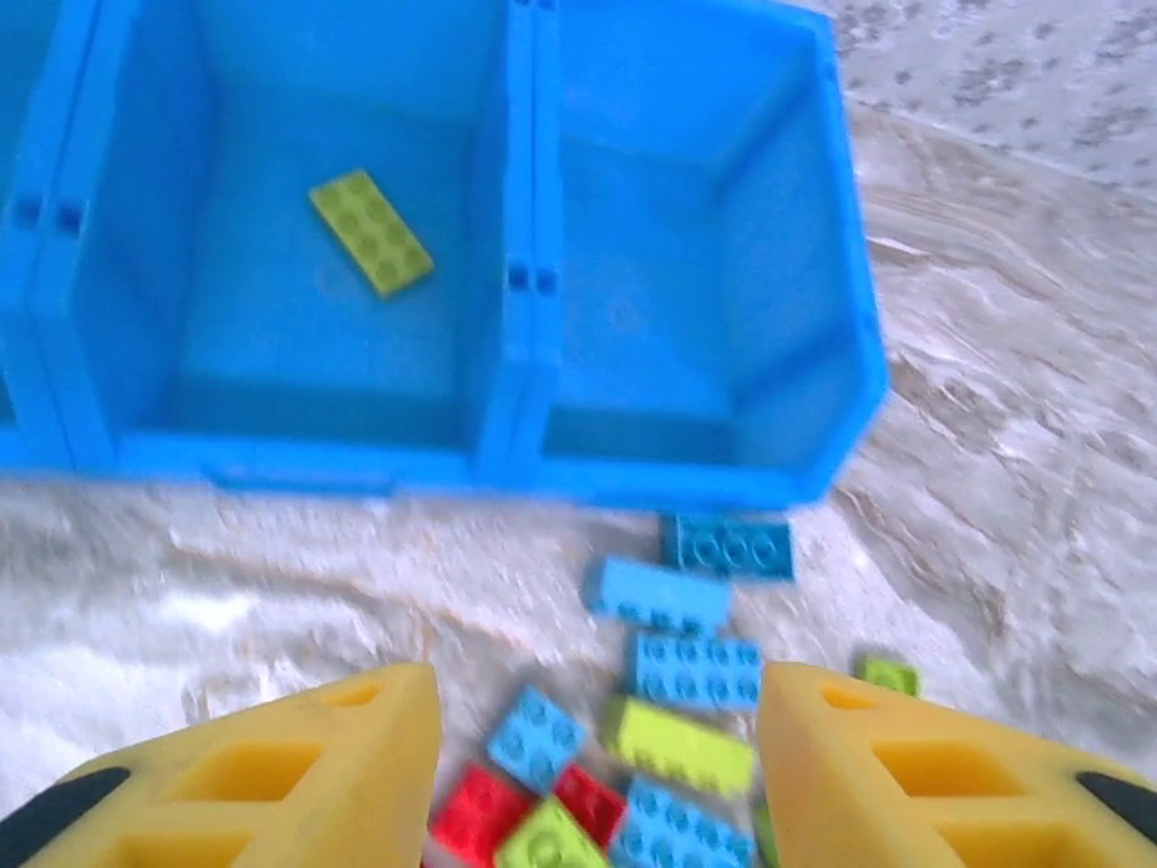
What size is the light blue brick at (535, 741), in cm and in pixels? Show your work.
Physical size ~ 3.3 cm
Endpoints: (511, 776), (559, 708)
Apparent size = sqrt((559 - 511)**2 + (776 - 708)**2) = 83 px
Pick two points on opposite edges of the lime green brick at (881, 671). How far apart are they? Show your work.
Physical size ~ 3.3 cm
Endpoints: (860, 664), (918, 683)
Apparent size = sqrt((918 - 860)**2 + (683 - 664)**2) = 61 px
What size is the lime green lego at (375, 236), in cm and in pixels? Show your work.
Physical size ~ 6.6 cm
Endpoints: (334, 180), (410, 283)
Apparent size = sqrt((410 - 334)**2 + (283 - 180)**2) = 128 px
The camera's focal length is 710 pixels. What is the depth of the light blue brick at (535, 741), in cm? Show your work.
Depth = focal length * physical size / apparent size = 710 * 3.3 / 83 = 28.2 cm
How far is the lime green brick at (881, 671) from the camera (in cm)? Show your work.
Depth = focal length * physical size / apparent size = 710 * 3.3 / 61 = 38.4 cm
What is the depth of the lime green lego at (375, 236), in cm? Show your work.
Depth = focal length * physical size / apparent size = 710 * 6.6 / 128 = 36.6 cm
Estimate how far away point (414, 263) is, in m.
0.36
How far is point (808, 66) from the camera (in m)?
0.35
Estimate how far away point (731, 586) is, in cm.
37.0
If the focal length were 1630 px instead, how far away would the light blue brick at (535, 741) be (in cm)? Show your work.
Depth = focal length * physical size / apparent size = 1630 * 3.3 / 83 = 64.8 cm
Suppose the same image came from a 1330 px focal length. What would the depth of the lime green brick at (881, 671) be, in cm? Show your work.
Depth = focal length * physical size / apparent size = 1330 * 3.3 / 61 = 72.0 cm
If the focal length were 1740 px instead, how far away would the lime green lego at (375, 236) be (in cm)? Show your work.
Depth = focal length * physical size / apparent size = 1740 * 6.6 / 128 = 89.7 cm
